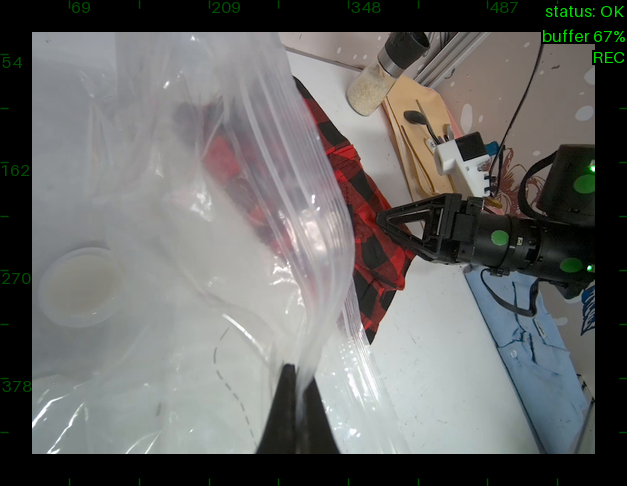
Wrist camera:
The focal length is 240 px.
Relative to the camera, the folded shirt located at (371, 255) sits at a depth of 29 cm.
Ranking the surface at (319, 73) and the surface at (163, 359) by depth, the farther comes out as the surface at (319, 73).
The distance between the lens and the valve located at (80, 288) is 16 cm.
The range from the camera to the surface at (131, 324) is 17 cm.
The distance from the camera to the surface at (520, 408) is 41 cm.
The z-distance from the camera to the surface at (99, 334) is 16 cm.
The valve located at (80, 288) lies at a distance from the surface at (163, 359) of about 8 cm.
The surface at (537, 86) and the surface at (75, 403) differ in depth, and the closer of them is the surface at (75, 403).
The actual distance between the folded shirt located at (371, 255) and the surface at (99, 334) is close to 27 cm.
